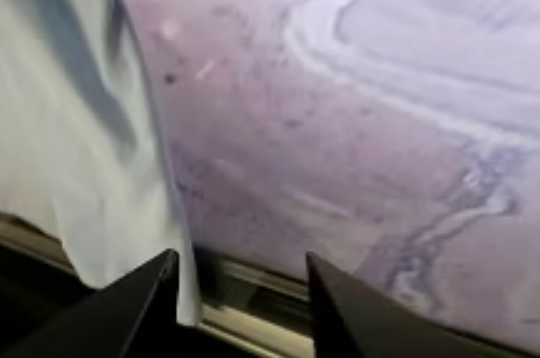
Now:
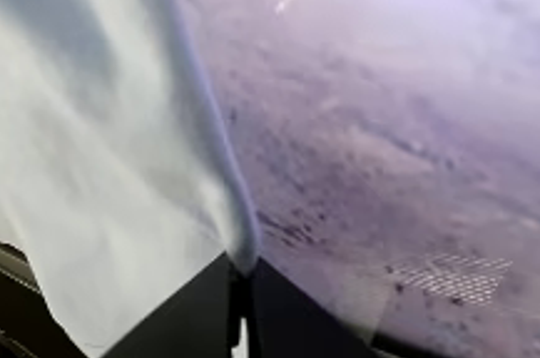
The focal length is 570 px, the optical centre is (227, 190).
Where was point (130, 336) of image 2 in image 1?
on the gripper
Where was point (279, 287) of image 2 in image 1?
on the gripper
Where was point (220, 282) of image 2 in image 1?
on the gripper
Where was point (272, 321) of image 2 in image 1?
on the gripper
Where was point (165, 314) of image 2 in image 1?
on the gripper
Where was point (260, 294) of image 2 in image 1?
on the gripper
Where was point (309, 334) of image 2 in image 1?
on the gripper
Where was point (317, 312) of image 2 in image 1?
on the gripper
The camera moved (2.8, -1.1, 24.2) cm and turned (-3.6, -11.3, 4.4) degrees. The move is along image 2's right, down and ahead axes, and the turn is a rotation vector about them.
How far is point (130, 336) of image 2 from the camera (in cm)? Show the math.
Same point in image 1: it moves with the camera, so can't triangulate
Estimated depth ≈ 10.9 cm
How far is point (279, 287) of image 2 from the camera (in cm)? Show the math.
Same point in image 1: it moves with the camera, so can't triangulate
Estimated depth ≈ 13.5 cm
